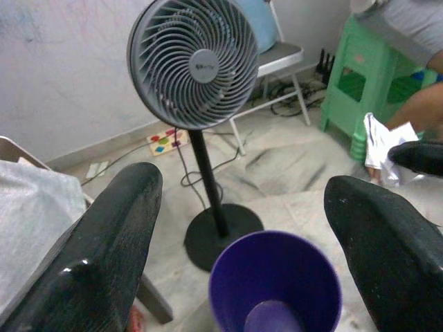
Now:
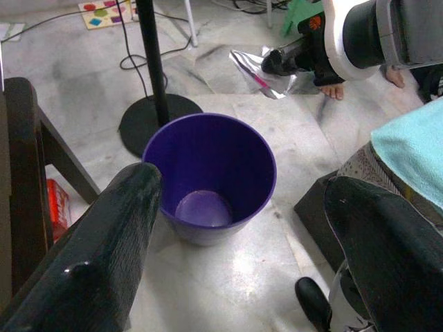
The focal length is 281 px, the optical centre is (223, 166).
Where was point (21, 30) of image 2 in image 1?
[106, 166]
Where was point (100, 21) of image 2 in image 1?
[163, 147]
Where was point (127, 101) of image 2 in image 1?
[189, 215]
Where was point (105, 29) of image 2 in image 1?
[167, 154]
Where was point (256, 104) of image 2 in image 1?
[309, 201]
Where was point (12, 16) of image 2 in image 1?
[100, 156]
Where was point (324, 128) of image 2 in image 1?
hidden
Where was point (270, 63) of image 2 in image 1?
moved
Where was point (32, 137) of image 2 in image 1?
hidden
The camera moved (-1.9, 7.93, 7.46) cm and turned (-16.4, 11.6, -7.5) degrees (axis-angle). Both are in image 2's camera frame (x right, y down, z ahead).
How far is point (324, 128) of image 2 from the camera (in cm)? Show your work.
Same point in image 1: hidden, so can't triangulate
Depth by eye: about 105.8 cm
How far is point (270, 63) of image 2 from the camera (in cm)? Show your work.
Same point in image 1: it moved, so can't triangulate
Depth by eye: about 24.1 cm
